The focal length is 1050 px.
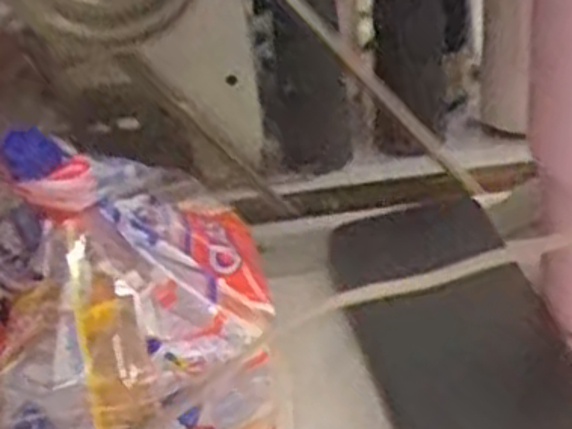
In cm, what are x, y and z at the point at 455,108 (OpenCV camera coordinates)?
(9.8, -6.2, 60.4)

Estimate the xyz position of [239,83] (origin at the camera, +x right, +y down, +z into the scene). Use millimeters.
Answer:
(-24, -68, 553)

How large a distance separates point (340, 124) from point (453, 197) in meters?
0.08

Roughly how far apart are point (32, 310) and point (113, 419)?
5.1 centimetres

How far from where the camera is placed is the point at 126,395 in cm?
37.5

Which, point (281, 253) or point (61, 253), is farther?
point (281, 253)

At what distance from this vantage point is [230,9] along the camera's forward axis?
0.52 metres

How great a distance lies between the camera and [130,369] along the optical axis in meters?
0.37

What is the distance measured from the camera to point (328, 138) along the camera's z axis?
1.933 feet

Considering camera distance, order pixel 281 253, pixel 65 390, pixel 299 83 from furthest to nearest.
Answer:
pixel 299 83 > pixel 281 253 > pixel 65 390

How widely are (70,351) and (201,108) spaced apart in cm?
20.7

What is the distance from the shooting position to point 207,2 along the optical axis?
500mm

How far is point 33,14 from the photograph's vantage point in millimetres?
527

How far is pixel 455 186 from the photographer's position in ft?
1.86

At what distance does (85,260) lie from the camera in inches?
14.89

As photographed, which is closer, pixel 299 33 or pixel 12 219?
pixel 12 219

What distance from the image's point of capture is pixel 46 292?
0.39 meters

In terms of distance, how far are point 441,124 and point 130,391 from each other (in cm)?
28.0

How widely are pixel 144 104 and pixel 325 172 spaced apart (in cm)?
11.0

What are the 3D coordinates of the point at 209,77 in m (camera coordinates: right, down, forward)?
(-0.039, -0.069, 0.536)

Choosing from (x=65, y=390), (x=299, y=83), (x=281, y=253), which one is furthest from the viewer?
(x=299, y=83)

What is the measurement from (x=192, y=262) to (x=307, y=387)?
67 mm
